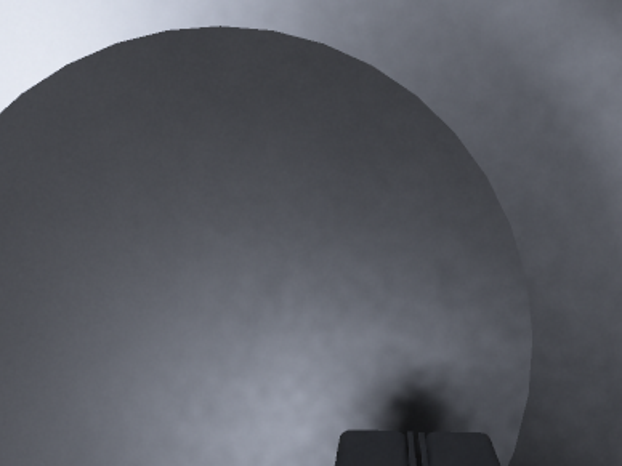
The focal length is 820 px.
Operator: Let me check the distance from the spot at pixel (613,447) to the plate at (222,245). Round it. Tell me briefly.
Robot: 9 centimeters
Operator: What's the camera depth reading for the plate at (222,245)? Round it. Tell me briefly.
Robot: About 17 centimeters from the camera.
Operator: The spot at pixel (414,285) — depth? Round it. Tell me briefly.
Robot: It's about 17 centimeters away.
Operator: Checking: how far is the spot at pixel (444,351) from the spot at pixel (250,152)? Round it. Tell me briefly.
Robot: About 6 centimeters, straight-line.
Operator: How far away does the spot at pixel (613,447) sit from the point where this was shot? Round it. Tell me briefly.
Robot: It's 15 centimeters away.
